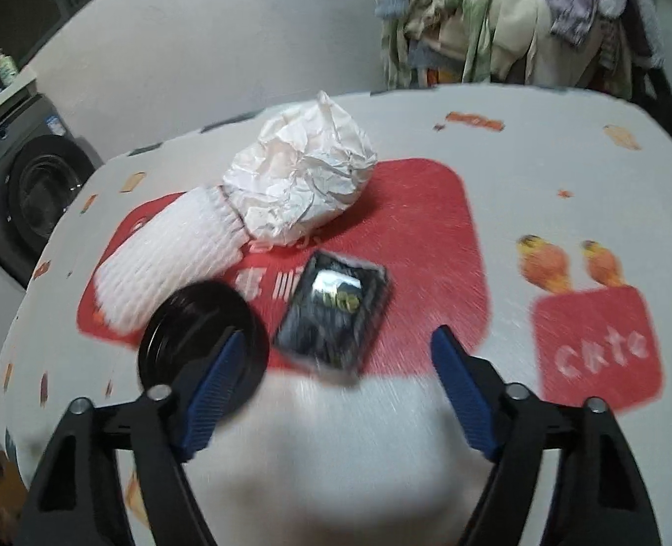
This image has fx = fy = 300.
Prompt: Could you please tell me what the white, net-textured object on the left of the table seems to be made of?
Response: It seems to be made of soft plastic foam.

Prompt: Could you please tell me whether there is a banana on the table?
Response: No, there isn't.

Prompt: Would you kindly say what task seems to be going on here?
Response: The gripper seems to be reaching for the small items on the table, perhaps to pick one up or tidy them.

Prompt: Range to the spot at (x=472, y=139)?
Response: 24.0 cm.

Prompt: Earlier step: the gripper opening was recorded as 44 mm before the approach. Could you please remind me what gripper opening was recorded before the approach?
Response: The recorded gripper opening was 44 mm.

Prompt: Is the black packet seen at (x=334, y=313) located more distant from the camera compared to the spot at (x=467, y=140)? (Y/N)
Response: N

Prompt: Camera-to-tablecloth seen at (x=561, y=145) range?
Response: Somewhere near 21.1 cm.

